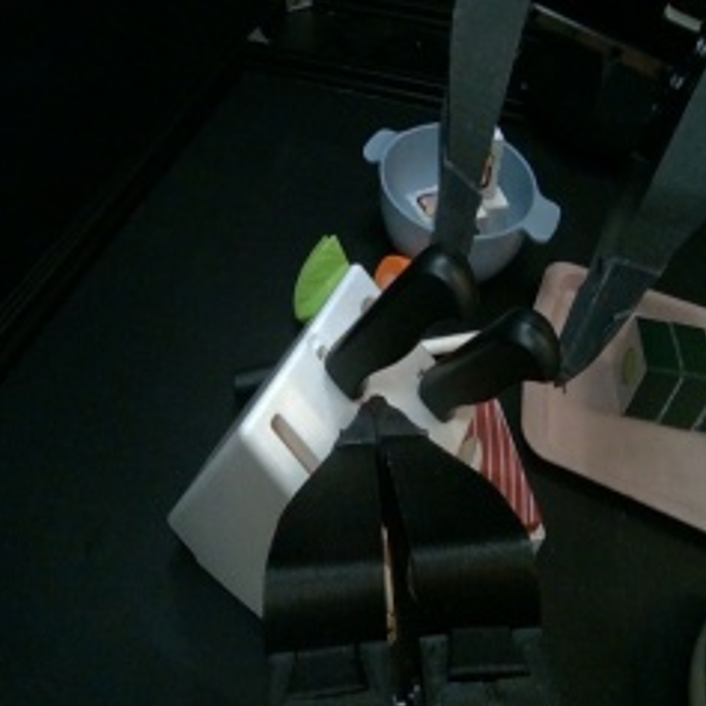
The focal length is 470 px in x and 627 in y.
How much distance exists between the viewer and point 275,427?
0.466 ft

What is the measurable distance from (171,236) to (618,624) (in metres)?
0.376

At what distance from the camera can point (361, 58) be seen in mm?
569

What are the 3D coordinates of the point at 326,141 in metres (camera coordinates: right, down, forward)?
(-0.027, -0.159, 0.469)

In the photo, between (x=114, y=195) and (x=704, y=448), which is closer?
(x=704, y=448)

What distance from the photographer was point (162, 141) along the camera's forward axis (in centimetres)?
43.2

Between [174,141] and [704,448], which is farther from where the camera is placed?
[174,141]

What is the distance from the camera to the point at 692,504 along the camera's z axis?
0.263 m

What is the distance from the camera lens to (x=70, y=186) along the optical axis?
36.1 cm

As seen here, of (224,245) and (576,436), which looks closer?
(576,436)

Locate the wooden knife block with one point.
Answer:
(317, 448)

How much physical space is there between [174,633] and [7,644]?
8.3cm

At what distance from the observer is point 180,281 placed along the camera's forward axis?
1.204 feet

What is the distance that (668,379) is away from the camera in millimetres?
268

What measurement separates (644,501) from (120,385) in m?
0.330

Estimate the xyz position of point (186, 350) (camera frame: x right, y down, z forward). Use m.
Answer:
(-0.117, -0.002, 0.332)

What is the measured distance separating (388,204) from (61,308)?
253 millimetres

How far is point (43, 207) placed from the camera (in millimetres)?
343
